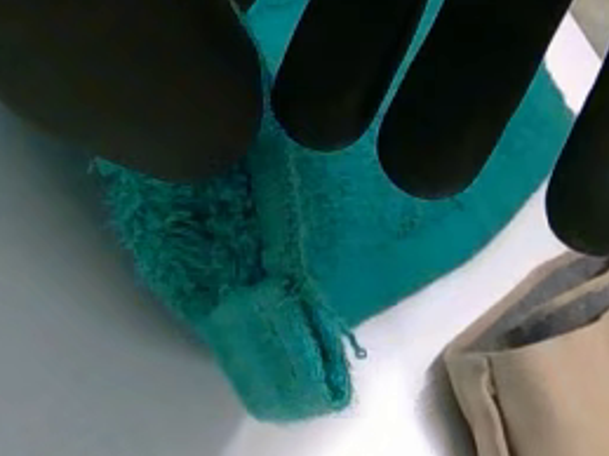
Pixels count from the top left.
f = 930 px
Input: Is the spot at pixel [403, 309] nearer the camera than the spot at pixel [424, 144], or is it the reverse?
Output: The spot at pixel [424, 144] is closer to the camera.
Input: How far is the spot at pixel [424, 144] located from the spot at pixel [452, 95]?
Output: About 0.008 m apart.
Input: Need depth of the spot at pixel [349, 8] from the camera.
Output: 0.131 m from the camera.
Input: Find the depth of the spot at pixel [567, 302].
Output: Maybe 0.254 m.
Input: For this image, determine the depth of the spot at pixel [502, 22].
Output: The spot at pixel [502, 22] sits about 0.128 m away.
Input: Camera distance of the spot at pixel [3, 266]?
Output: I'd estimate 0.162 m.
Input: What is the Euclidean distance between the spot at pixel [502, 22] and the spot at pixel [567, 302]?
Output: Approximately 0.143 m.
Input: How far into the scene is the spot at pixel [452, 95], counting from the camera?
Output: Maybe 0.129 m.
